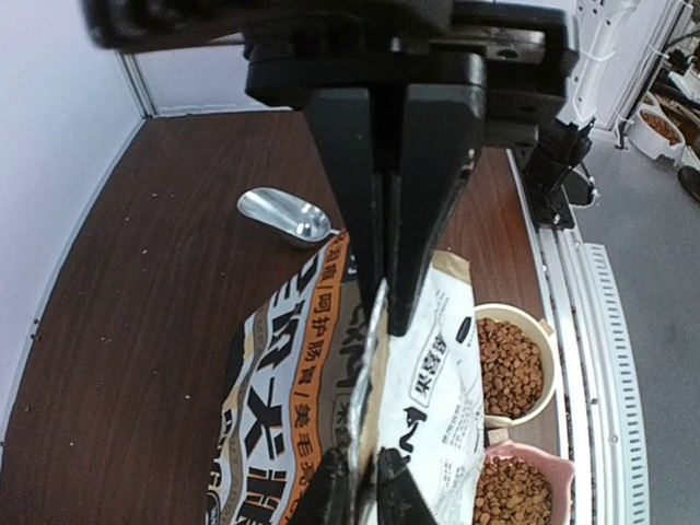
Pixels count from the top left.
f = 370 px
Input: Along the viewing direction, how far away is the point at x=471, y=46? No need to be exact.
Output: 8cm.
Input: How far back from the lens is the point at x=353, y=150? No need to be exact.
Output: 10cm.
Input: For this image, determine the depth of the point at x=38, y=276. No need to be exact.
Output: 43cm.
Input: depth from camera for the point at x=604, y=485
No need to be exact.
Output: 30cm.
